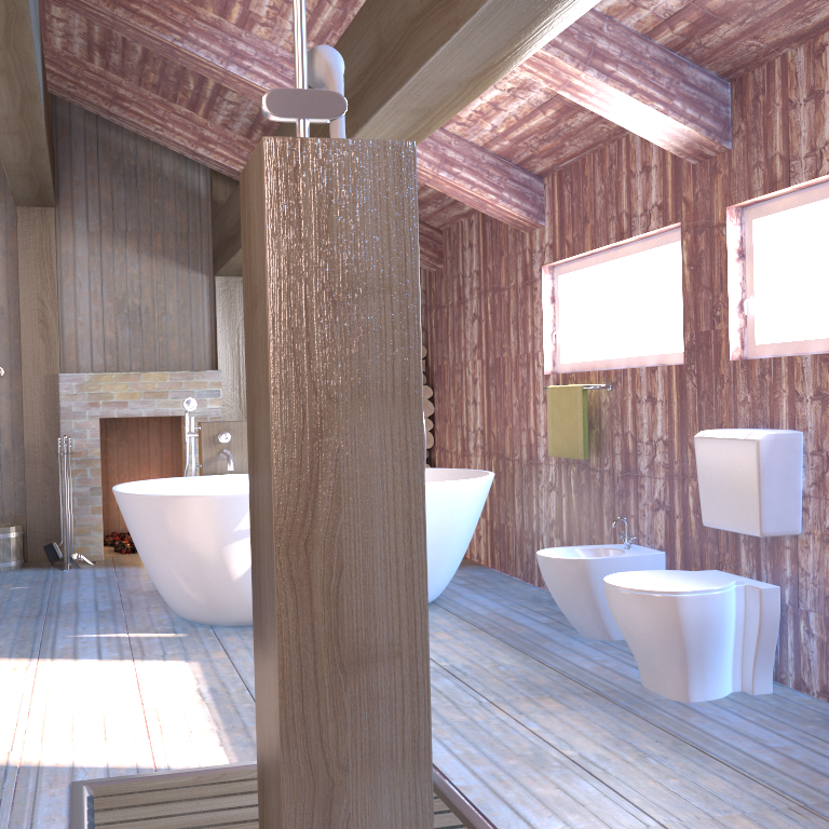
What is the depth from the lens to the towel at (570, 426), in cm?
474.5
